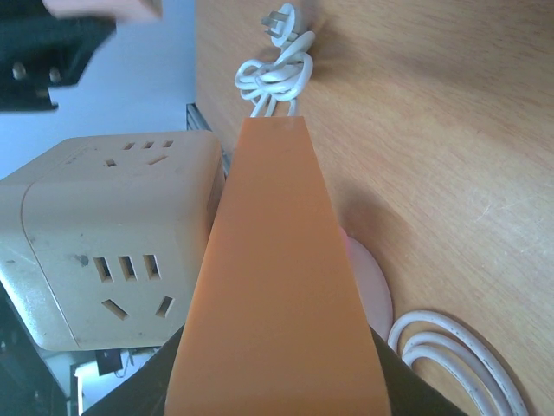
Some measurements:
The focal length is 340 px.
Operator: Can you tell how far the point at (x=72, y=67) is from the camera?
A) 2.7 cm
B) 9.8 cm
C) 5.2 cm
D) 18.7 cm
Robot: D)
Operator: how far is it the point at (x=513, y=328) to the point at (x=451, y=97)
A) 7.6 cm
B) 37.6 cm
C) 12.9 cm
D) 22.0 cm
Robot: C)
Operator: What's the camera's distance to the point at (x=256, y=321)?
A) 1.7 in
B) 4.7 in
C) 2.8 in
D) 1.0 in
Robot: C)
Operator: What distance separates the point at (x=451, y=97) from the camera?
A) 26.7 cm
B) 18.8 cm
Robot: B)
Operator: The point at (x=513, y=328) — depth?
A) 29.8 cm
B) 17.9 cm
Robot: B)
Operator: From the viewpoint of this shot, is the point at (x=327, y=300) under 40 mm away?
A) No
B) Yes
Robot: A)
